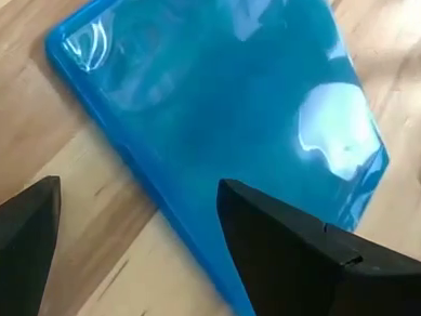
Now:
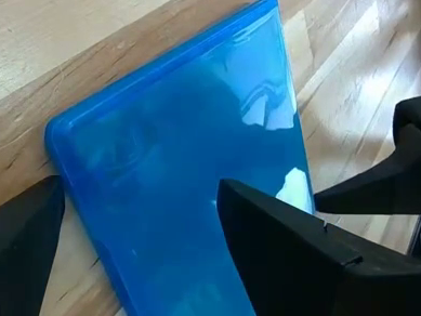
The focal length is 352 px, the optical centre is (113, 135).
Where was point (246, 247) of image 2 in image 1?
on the gripper
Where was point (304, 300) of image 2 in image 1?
on the gripper
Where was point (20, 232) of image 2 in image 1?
on the gripper
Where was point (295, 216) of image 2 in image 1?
on the gripper
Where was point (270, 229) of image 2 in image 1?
on the gripper
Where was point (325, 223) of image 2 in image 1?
on the gripper
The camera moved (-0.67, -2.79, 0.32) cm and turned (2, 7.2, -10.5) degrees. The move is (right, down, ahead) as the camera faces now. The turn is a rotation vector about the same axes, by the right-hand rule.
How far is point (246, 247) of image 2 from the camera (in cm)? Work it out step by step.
Match in image 1: it moves with the camera, so can't triangulate
Depth by eye ≈ 8.9 cm
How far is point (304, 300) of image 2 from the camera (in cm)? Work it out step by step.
Match in image 1: it moves with the camera, so can't triangulate
Depth by eye ≈ 6.7 cm
